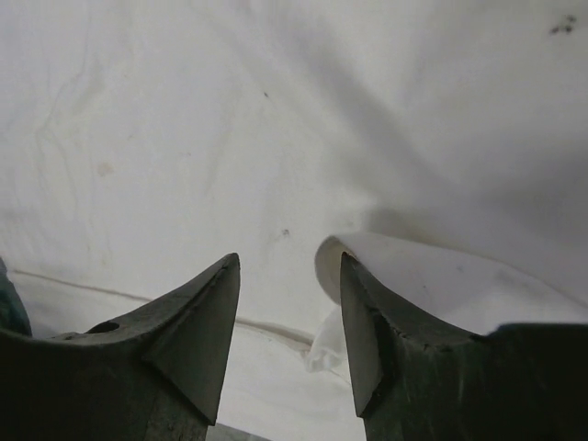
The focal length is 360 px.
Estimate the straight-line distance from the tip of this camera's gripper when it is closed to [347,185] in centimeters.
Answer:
5.6

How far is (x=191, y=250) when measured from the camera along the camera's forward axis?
255 millimetres

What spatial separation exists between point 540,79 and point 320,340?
171 mm

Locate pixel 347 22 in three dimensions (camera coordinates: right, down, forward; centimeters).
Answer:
(2.0, -8.6, 15.7)

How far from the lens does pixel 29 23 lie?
26.5 cm

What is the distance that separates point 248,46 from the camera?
0.604 feet

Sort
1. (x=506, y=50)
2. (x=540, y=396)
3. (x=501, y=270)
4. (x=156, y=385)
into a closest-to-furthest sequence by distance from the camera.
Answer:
(x=540, y=396)
(x=156, y=385)
(x=506, y=50)
(x=501, y=270)

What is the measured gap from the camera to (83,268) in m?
0.34

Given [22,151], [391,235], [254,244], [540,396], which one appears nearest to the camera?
[540,396]

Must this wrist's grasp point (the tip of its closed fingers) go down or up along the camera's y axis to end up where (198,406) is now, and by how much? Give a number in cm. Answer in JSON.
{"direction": "down", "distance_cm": 3.0}

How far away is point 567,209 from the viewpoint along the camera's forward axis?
14.0 centimetres

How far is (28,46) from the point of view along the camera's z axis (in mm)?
276

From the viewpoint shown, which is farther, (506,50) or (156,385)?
(506,50)

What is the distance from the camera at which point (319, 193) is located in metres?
0.19

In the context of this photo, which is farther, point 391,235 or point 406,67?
point 391,235

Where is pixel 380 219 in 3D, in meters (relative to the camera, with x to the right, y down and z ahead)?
(0.039, 0.000, 0.179)

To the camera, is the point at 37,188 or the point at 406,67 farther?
the point at 37,188

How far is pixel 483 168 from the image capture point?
5.89 inches

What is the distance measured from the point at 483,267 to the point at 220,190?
0.497 ft

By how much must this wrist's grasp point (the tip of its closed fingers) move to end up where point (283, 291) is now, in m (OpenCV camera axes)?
(-0.006, 0.027, 0.075)

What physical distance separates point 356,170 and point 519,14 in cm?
8.7

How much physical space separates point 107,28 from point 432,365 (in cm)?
27.0

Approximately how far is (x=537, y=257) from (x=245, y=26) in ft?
0.57

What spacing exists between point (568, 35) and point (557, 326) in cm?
13.4

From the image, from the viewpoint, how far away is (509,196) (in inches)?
5.84

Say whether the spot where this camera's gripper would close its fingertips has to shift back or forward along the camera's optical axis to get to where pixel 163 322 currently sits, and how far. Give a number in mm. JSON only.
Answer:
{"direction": "back", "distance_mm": 69}

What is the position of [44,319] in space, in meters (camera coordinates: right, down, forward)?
(-0.312, 0.122, 0.434)
